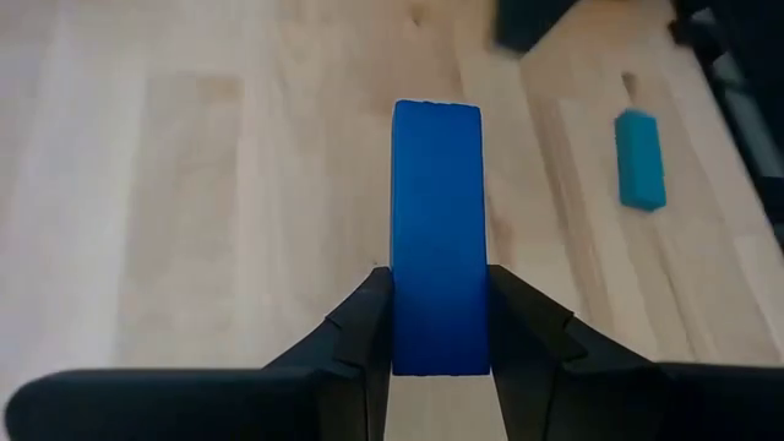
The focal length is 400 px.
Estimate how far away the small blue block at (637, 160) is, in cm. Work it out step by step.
Real span ~ 2.7 cm
Edges: (618, 162), (661, 158)
Span in pixels = sqrt((661 - 618)**2 + (162 - 158)**2) = 43 px
Distance = focal length * real span / span in pixels = 400 * 2.7 / 43 = 25.1 cm
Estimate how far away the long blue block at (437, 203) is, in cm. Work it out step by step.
Real span ~ 6.8 cm
Edges: (435, 103), (441, 374)
Span in pixels = sqrt((441 - 435)**2 + (374 - 103)**2) = 271 px
Distance = focal length * real span / span in pixels = 400 * 6.8 / 271 = 10.0 cm
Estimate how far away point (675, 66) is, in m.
0.33
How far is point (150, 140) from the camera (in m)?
0.20
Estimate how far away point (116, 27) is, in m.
0.22
